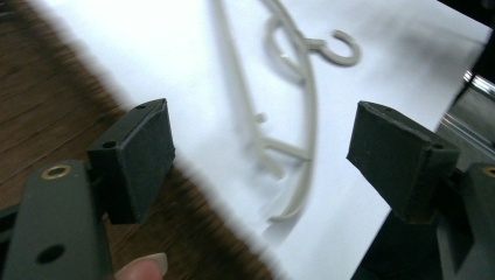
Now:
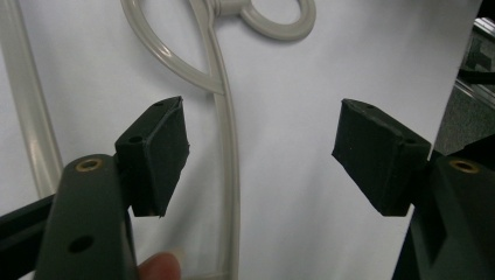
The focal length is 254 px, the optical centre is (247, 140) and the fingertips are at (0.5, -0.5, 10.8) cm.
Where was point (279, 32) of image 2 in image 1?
[341, 59]
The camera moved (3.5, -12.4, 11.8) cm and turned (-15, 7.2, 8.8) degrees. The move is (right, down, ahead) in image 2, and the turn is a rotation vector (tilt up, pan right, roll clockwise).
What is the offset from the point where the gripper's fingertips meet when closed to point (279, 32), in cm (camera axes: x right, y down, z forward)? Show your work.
Match in image 1: (341, 59)
Lens distortion: small
Corrected for the turn = (341, 59) rotated by (15, -7.2, -8.8) degrees = (296, -31)
Shift in y = -31 - 32 = -63 px
Pixels from centre = -31 - 140 = -171 px
Depth = (focal length · move down - pixels from centre · move ahead) / shift = (254 · (-12.4) - (-171) · 11.8) / (-63) = (-3149.6 - (-2017.8)) / (-63) = -1131.8 / (-63) = 18.0 cm
Right of the camera = (x - centre x) · depth / focal length = (279 - 247) · 18.0 / 254 = 2.3 cm
Down from the camera = (y - centre y) · depth / focal length = (32 - 140) · 18.0 / 254 = -7.7 cm
From the fingertips = (right, down, depth) - fingertips = (2.3, -7.7, 18.0) - (0.5, -0.5, 10.8) = (1.8, -7.2, 7.2) cm
Would the fingertips close on that exact spot? no
